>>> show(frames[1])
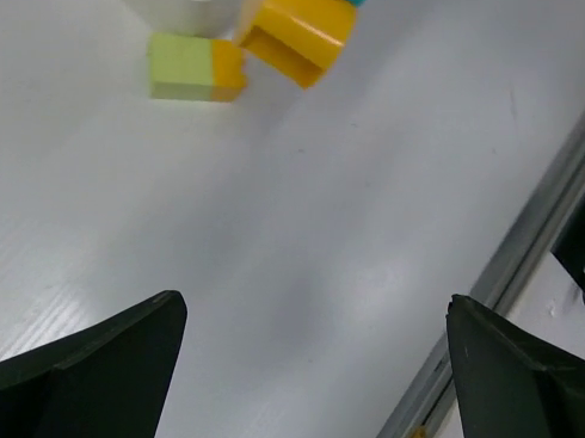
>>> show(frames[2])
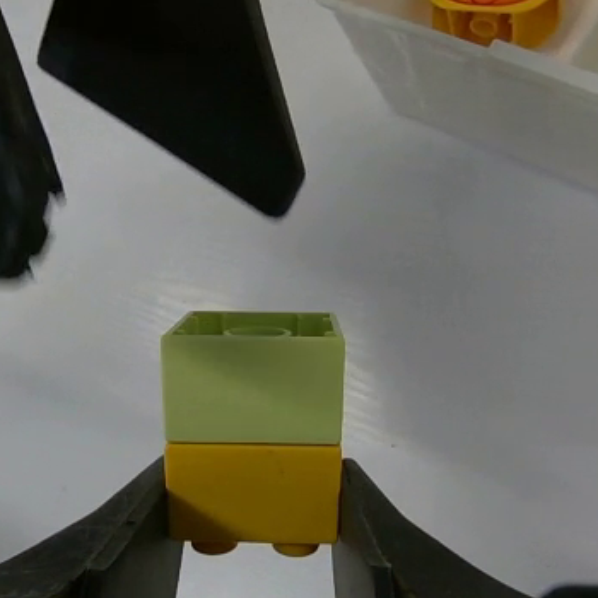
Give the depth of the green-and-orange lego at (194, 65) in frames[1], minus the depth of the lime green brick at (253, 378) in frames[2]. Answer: 19 centimetres
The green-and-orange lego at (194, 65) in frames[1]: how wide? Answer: 4 centimetres
